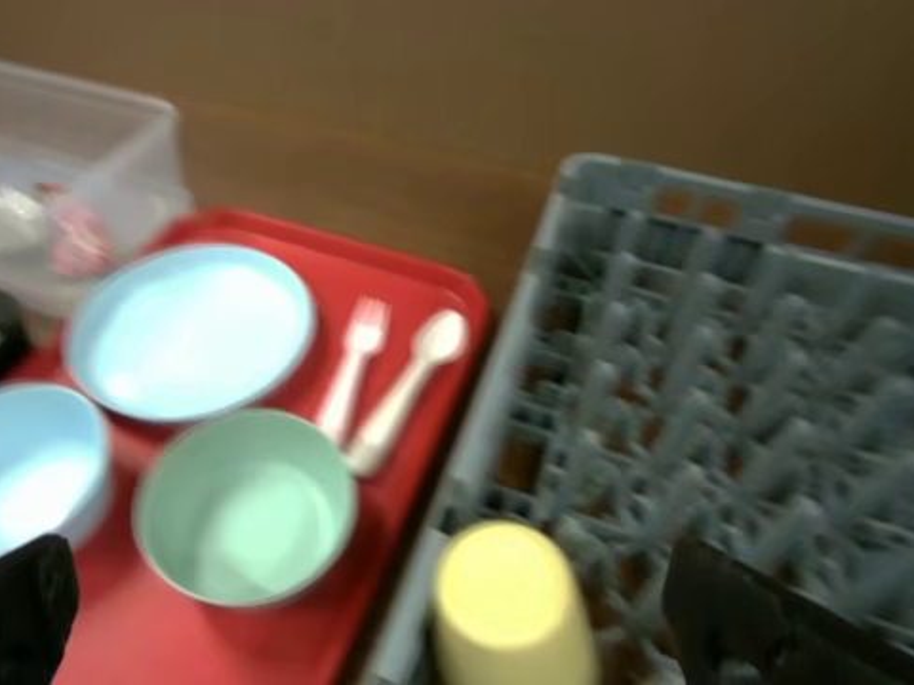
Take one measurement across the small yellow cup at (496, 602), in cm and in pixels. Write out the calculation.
Physical size ~ 6.1 cm
Edge pixels: (433, 602), (581, 602)
Size in the image = 581 - 433 = 148 px
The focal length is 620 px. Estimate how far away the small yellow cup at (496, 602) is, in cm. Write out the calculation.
Depth = focal length * physical size / size in the image = 620 * 6.1 / 148 = 25.6 cm
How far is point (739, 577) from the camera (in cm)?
7.8
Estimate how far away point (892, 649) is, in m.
0.06
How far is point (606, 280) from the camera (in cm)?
51.6
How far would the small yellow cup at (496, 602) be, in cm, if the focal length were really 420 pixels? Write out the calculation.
Depth = focal length * physical size / size in the image = 420 * 6.1 / 148 = 17.3 cm
